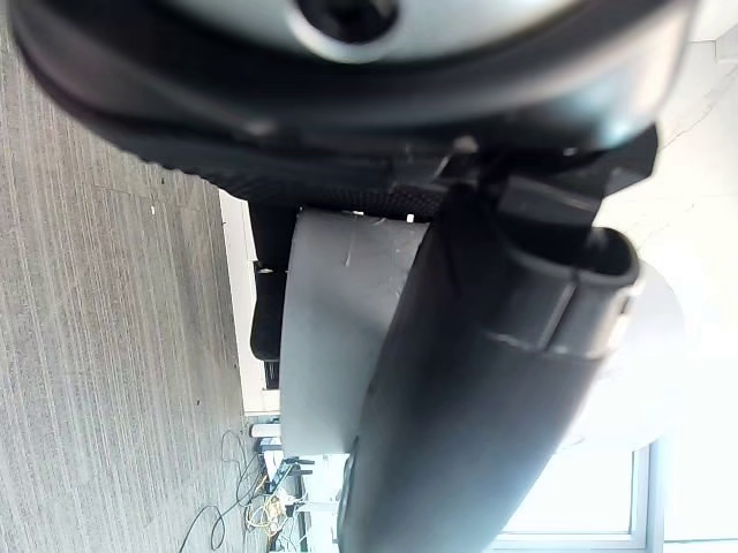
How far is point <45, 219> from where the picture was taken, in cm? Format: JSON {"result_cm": 83.6}
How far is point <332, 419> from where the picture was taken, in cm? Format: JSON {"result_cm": 9.5}
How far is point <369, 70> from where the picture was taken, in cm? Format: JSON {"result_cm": 4.1}
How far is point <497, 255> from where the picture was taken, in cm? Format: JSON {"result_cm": 4.9}
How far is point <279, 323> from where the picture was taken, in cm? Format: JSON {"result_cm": 12.3}
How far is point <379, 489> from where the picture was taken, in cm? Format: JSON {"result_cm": 7.4}
